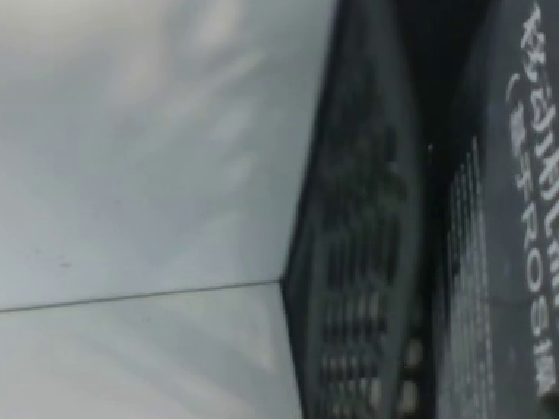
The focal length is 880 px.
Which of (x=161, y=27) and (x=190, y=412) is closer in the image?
(x=161, y=27)

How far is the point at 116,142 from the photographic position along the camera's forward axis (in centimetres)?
37.3

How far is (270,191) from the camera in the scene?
43.0 centimetres

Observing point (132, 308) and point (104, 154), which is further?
point (132, 308)

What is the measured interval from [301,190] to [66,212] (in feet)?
0.367

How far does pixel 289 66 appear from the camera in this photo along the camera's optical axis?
35.4 centimetres

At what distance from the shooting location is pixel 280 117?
0.382 m

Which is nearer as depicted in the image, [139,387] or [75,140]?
[75,140]

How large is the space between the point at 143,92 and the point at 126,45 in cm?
2.8

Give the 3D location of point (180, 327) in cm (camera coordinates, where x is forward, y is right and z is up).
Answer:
(49.1, -5.5, -6.6)

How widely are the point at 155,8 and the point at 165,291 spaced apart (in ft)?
0.726

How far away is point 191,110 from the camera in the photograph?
36.5 cm

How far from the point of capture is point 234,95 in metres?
0.362

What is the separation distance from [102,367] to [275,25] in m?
0.228

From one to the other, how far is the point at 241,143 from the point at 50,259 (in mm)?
122

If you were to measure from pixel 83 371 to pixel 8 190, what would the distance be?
0.416 feet

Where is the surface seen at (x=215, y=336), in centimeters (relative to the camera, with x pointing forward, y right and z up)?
(49.1, -3.6, -7.1)

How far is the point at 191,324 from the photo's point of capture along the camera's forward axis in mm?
493

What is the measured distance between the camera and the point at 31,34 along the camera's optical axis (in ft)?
1.021

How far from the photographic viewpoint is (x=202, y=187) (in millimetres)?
415

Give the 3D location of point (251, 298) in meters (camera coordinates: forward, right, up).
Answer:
(0.505, -0.016, -0.051)
